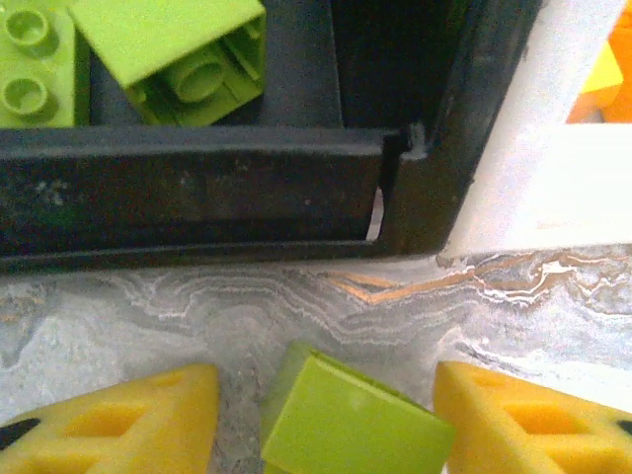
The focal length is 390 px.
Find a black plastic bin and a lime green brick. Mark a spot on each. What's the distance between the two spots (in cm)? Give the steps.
Black plastic bin: pixel (382, 98), depth ≈ 7.8 cm
Lime green brick: pixel (185, 58), depth ≈ 7.8 cm
Offset across the image ≈ 4.1 cm
Depth offset = 7.8 - 7.8 = 0.0 cm
Distance = √(offset across the image² + depth offset²) = √(4.1² + 0.0²) = 4.1 cm
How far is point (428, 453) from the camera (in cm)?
7.1
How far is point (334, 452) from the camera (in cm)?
6.9
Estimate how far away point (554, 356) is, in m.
0.111
